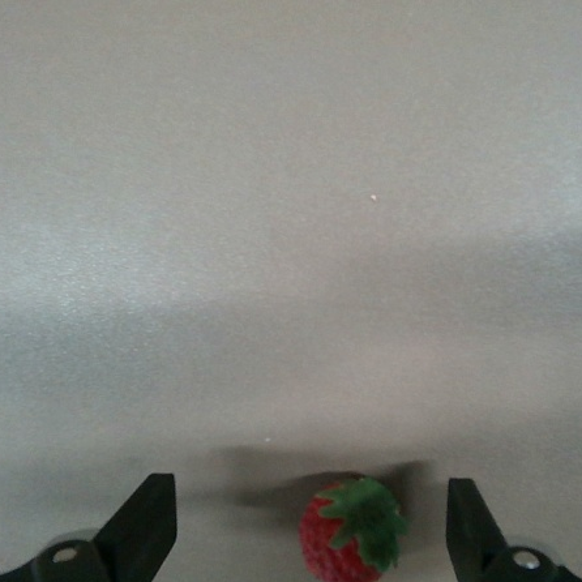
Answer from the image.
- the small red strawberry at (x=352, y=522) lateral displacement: 1.3cm to the right
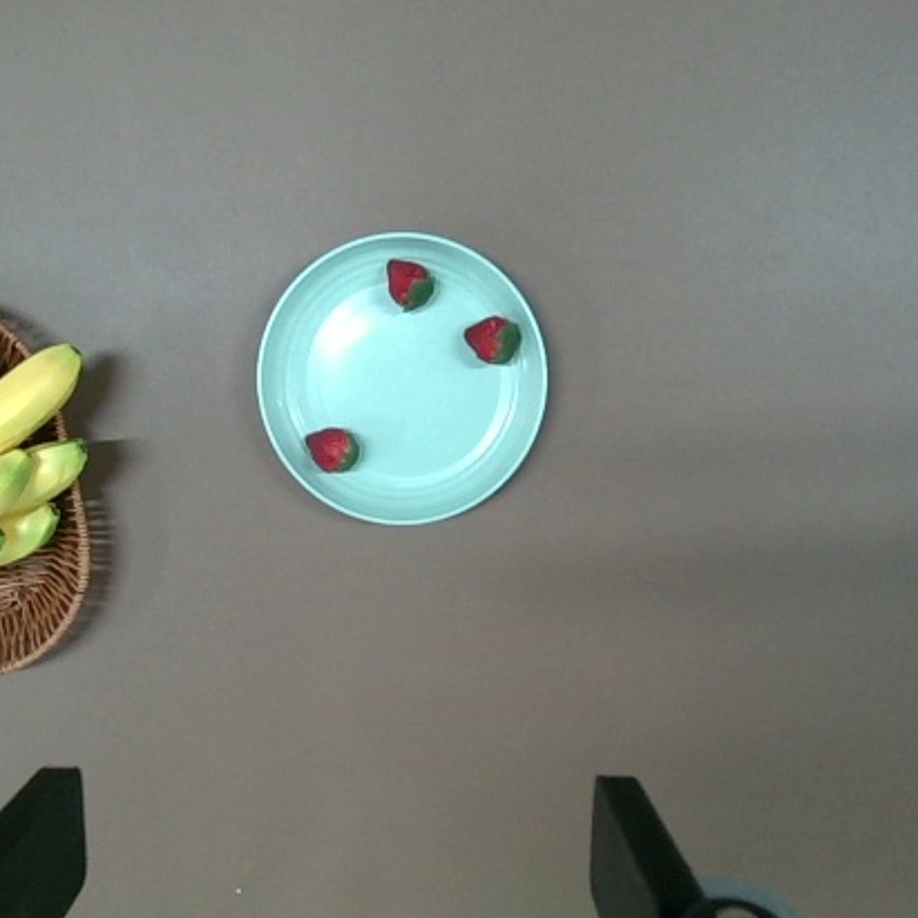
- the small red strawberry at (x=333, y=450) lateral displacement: 3.1cm to the left
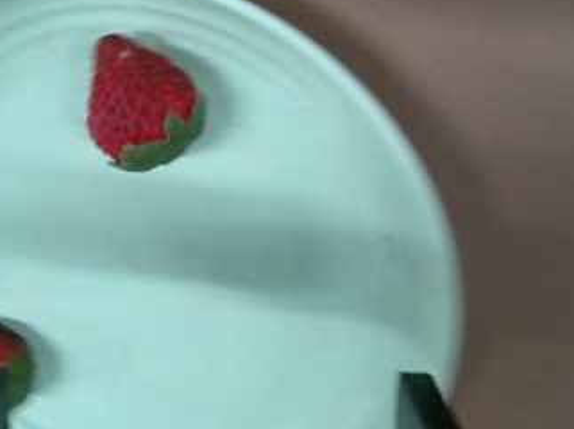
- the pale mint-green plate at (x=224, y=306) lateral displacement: 0.3cm to the right
